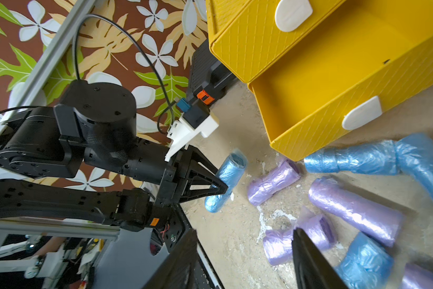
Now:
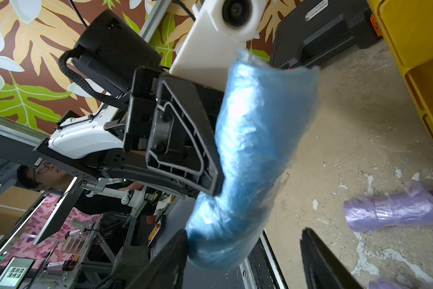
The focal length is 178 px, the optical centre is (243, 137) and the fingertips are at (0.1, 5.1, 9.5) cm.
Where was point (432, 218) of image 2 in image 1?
[290, 178]
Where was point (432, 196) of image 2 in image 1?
[288, 163]
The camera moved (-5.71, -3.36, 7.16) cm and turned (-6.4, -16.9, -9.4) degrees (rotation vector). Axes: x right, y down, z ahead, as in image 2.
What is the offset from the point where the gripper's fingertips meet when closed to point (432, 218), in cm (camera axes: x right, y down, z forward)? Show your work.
Same point in image 1: (290, 178)
Lens distortion: small
With the camera's turn undone = (290, 178) rotated by (6.4, 16.9, 9.4) degrees = (344, 174)
Parallax in x = 344 - 432 = -88 px
Pixels from centre = 344 - 243 = 101 px
Depth = (focal length * move right - pixels from centre * move ahead) / parallax = (178 * (-5.71) - 101 * 7.16) / (-88) = (-1016.38 - 723.16) / (-88) = -1739.54 / (-88) = 19.8 cm
Right of the camera ~ 21.1 cm
Down from the camera ~ 8.4 cm
From the fingertips = (right, down, depth) - fingertips = (21.1, 8.4, 19.8) - (0.1, 5.1, 9.5) = (21.0, 3.3, 10.3) cm
Would the fingertips close on that exact spot? no
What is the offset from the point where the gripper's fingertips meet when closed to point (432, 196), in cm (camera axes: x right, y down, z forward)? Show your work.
Same point in image 1: (288, 163)
Lens distortion: small
With the camera's turn undone = (288, 163) rotated by (6.4, 16.9, 9.4) degrees = (345, 157)
Parallax in x = 345 - 432 = -87 px
Pixels from centre = 345 - 243 = 102 px
Depth = (focal length * move right - pixels from centre * move ahead) / parallax = (178 * (-5.71) - 102 * 7.16) / (-87) = (-1016.38 - 730.32) / (-87) = -1746.7 / (-87) = 20.1 cm
Right of the camera ~ 21.5 cm
Down from the camera ~ 6.2 cm
From the fingertips = (right, down, depth) - fingertips = (21.5, 6.2, 20.1) - (0.1, 5.1, 9.5) = (21.4, 1.1, 10.6) cm
Would the fingertips close on that exact spot? no
